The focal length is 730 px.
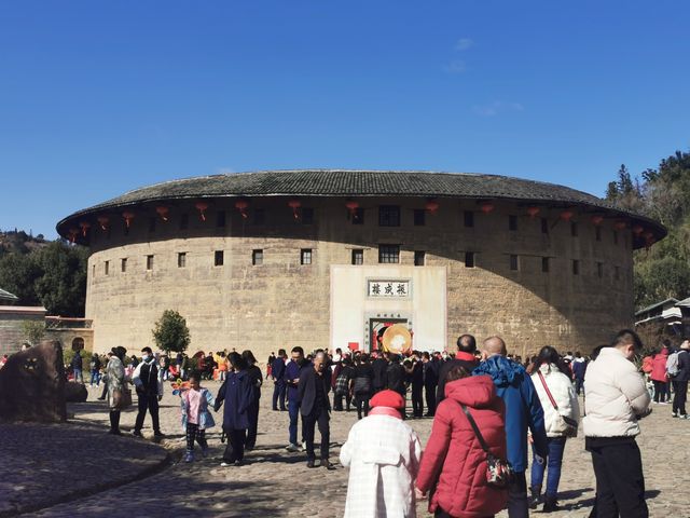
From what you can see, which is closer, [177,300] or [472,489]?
[472,489]

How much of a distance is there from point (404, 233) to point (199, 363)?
10.2 meters

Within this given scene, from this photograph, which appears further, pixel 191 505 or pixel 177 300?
pixel 177 300

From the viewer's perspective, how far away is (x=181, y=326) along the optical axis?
30406 millimetres

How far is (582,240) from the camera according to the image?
34031 mm

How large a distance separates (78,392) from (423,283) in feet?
52.8

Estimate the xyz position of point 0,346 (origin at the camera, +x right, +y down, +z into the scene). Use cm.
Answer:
(-1607, 410, 3397)

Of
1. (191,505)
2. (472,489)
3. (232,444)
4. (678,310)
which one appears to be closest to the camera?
(472,489)

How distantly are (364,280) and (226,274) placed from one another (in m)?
6.09

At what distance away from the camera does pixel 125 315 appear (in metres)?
34.0

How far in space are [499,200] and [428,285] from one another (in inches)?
188

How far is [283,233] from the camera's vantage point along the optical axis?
103 feet

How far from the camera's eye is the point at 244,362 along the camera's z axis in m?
9.80

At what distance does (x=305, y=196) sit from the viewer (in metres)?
30.7

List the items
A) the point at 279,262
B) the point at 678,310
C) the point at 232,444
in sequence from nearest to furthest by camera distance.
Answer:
the point at 232,444
the point at 279,262
the point at 678,310

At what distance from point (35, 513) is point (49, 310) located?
155 ft

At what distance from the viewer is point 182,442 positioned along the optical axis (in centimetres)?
1170

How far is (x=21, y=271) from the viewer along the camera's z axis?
172 ft

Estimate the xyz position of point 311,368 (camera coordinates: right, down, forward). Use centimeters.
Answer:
(-46, 148, 982)

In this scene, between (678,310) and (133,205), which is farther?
(678,310)

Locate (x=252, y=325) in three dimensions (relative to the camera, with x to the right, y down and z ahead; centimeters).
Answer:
(-391, 282, 3091)

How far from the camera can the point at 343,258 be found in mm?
31062

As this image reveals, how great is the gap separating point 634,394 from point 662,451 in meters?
6.25
